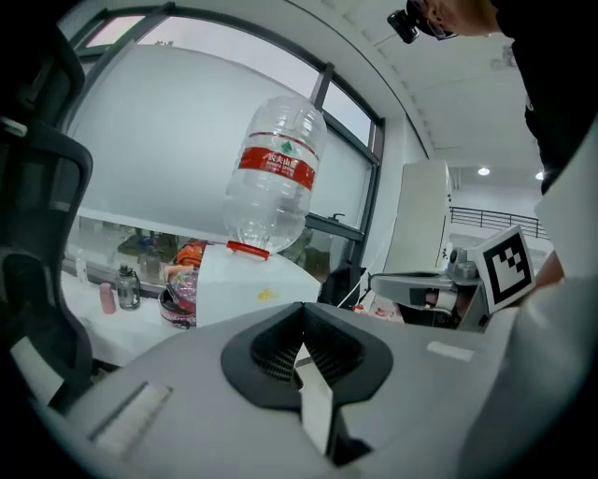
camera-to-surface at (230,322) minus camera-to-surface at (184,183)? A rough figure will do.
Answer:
-509 mm.
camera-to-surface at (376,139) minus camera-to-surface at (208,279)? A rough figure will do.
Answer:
1111 mm.
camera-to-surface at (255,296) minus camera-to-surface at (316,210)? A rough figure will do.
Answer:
-802 mm.
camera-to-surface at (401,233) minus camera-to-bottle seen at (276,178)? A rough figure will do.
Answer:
768 mm.
